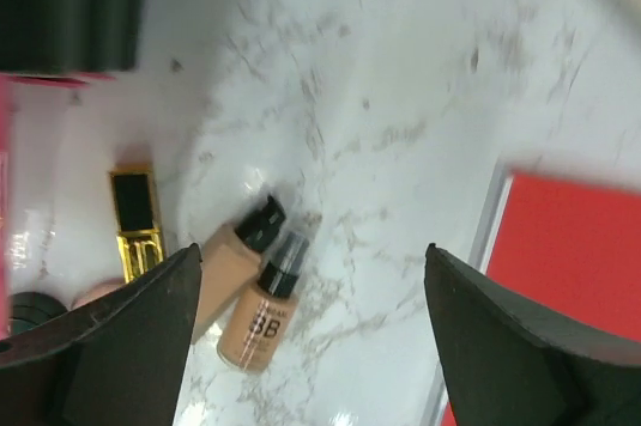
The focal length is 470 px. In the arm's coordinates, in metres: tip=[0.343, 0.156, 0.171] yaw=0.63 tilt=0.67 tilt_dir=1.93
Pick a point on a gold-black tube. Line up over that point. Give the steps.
Gold-black tube: pixel (134, 220)
Going straight down, the gripper lands at: (262, 172)
Offset right in the image ≈ -0.076 m
Offset up in the image ≈ -0.021 m
Image right, in the arm's axes = (cos(yaw), sin(yaw)) = (cos(0.63), sin(0.63)) = (0.808, 0.589)
Image up, in the arm's axes = (-sin(yaw), cos(yaw)) = (-0.589, 0.808)
Move = offset right · image right + offset up · image up = -0.076 · (0.808, 0.589) + (-0.021) · (-0.589, 0.808) = (-0.049, -0.062) m
Goal = tip + move = (0.343, 0.156) + (-0.049, -0.062) = (0.294, 0.094) m
Distance to move = √((-0.049)² + (-0.062)²) = 0.079 m
Lined up to begin with (within 0.02 m)? 0.079 ≥ 0.02, so no
